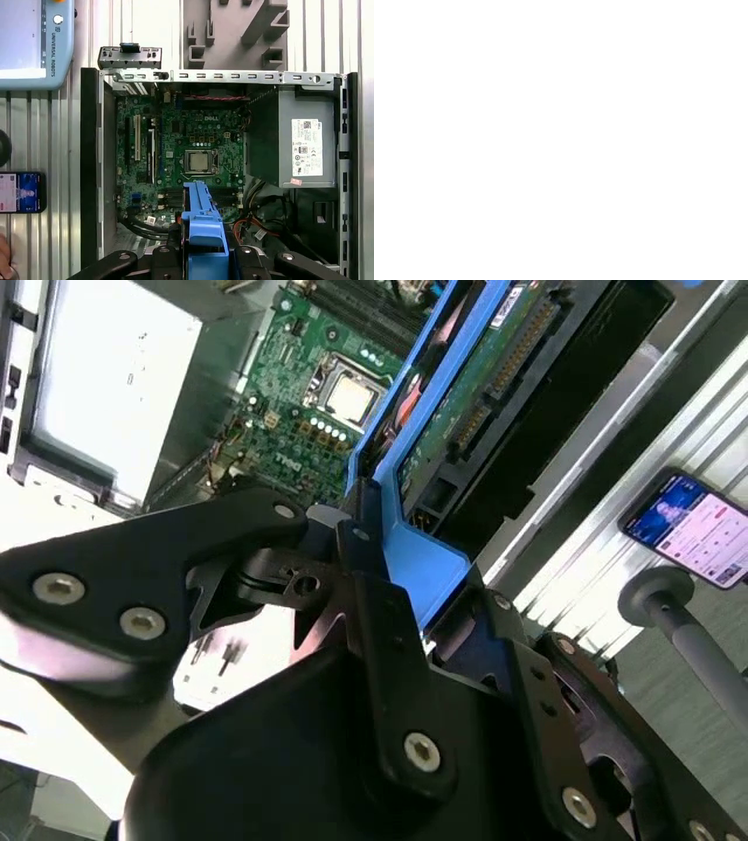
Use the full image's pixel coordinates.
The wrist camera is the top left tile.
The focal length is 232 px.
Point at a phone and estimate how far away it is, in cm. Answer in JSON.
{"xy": [20, 192], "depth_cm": 43.5}
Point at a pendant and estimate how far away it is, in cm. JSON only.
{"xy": [35, 41], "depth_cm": 41.7}
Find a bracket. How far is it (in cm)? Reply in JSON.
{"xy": [201, 219], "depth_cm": 14.2}
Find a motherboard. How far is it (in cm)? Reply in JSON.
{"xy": [193, 145], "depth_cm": 44.5}
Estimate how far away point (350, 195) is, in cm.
30.4
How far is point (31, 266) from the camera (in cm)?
44.9
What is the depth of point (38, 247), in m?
0.450
